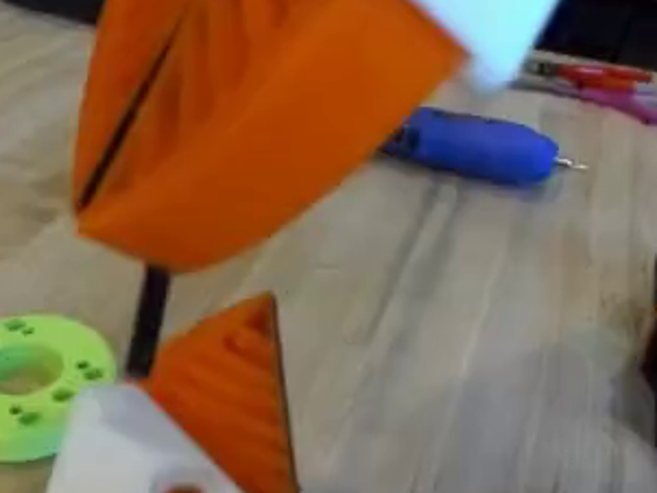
Give me the range from the camera to the green disc @ x=18, y=380.
Answer: The camera is 38.5 centimeters from the green disc @ x=18, y=380.
How far away from the viewer does pixel x=201, y=433 sit?
Answer: Somewhere near 12.2 centimeters.
What's the distance from my viewpoint to the blue screwdriver @ x=476, y=147?
Answer: Roughly 60.7 centimeters from the viewpoint.
Please tell me the depth of pixel x=22, y=155 as seen from the camera.
Answer: It's roughly 58.7 centimeters from the lens.
Tell me by how much pixel x=481, y=214 is farther from the camera than pixel x=446, y=387.
Answer: 16.0 centimeters more distance.
Do you think pixel x=365, y=110 or pixel x=55, y=31 is closer to the camera?
Answer: Should be pixel x=365, y=110.
